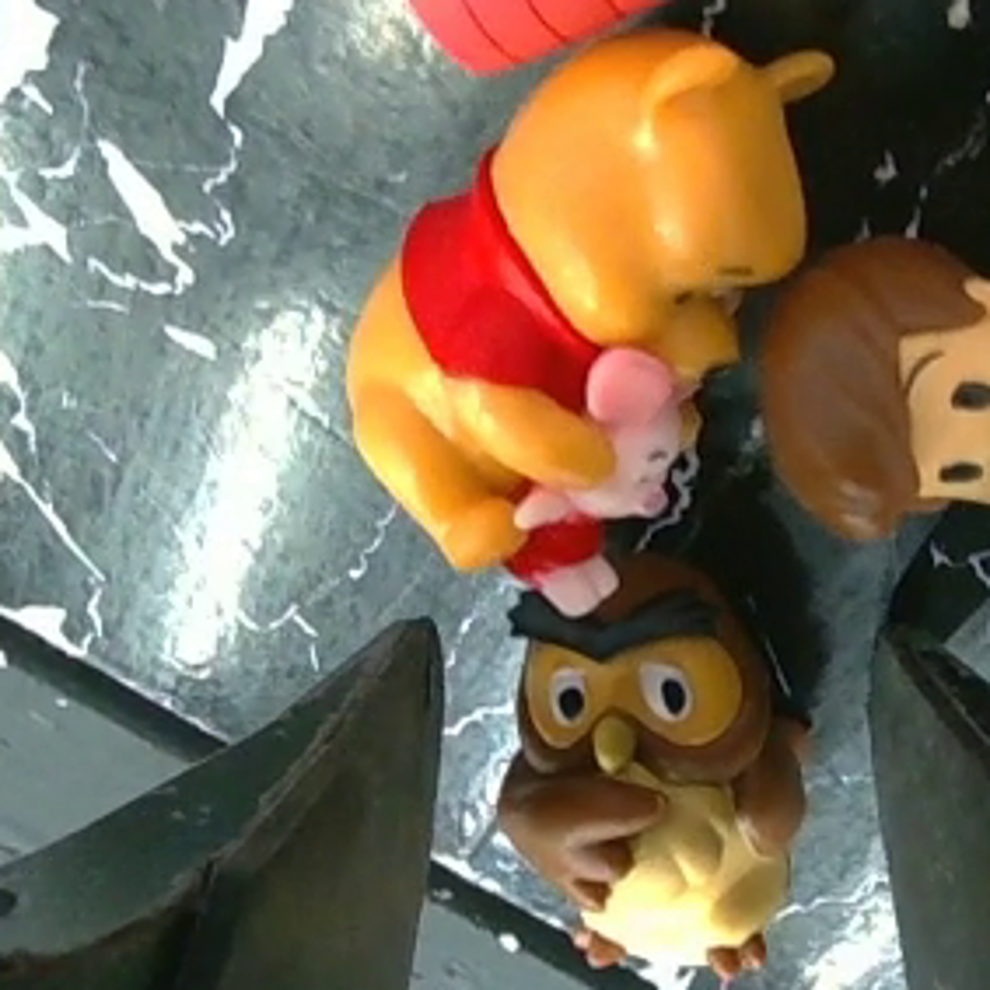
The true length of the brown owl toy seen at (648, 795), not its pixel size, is 4.3 cm.
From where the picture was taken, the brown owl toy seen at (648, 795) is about 13.4 cm away.
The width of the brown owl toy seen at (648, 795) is 3.0 cm.
